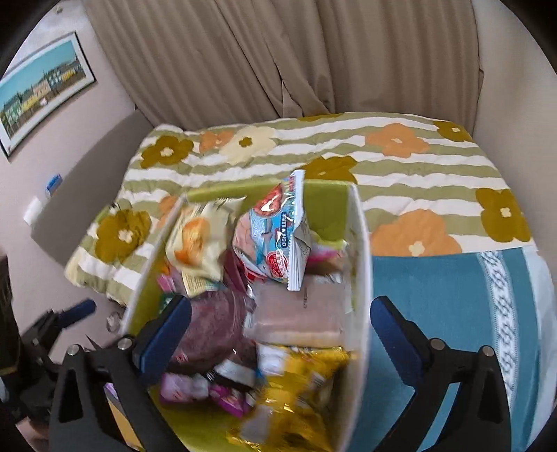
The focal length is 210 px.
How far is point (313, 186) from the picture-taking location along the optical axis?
24.6 cm

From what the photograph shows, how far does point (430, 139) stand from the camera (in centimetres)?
68.4

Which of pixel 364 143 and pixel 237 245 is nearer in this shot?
pixel 237 245

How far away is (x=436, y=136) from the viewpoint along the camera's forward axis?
2.261 feet

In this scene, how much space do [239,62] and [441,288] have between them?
1.278 metres

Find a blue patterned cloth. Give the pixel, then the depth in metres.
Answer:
(452, 299), 0.224 metres

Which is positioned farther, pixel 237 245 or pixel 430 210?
pixel 430 210

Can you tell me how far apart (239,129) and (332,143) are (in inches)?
20.68

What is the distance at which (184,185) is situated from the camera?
2.816 ft

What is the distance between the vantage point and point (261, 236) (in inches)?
7.94

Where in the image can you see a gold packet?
(307,381)

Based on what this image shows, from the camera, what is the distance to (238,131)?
99.8cm

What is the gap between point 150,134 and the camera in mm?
999

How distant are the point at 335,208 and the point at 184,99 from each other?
4.338 feet

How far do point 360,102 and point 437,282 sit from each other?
1078 millimetres

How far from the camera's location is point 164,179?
840 millimetres

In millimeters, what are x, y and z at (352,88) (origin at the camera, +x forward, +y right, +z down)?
(885, 395, -802)

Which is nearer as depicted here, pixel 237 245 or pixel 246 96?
pixel 237 245

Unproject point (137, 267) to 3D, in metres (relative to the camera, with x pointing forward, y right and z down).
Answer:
(0.632, -0.504, 0.107)

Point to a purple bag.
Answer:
[213, 327]
